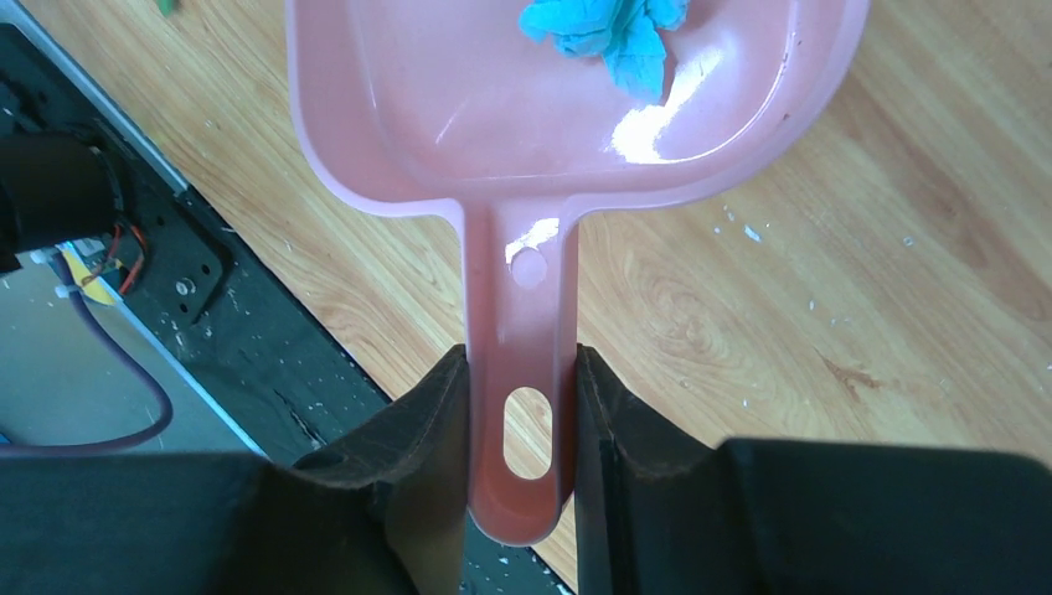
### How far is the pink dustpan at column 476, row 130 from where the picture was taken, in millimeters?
145mm.

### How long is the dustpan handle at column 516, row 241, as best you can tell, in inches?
3.1in.

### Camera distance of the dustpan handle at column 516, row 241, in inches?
4.8in.

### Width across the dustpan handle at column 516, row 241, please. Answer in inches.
0.9in.

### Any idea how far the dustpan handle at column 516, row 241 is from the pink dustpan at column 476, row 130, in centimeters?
4.1cm.

